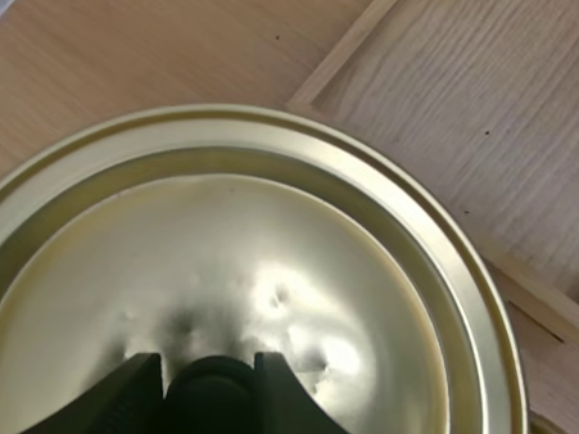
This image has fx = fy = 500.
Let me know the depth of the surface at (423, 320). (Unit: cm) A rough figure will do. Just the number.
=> 15
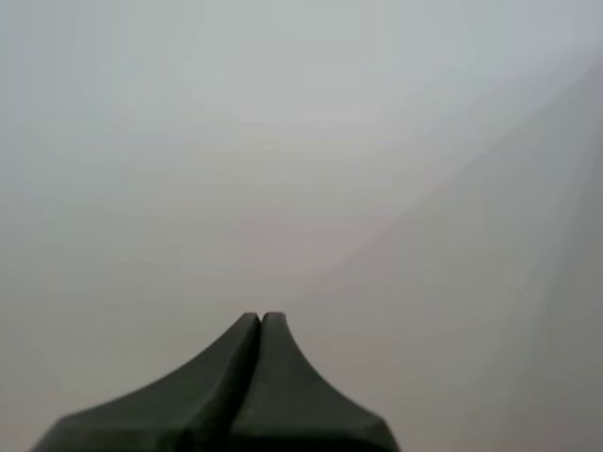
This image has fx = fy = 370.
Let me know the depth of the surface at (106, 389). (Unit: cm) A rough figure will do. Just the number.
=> 52
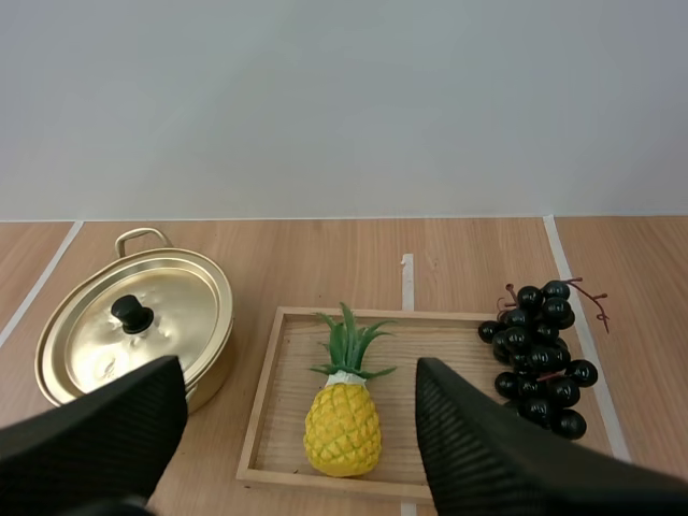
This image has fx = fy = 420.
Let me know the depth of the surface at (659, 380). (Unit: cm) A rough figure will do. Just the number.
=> 35
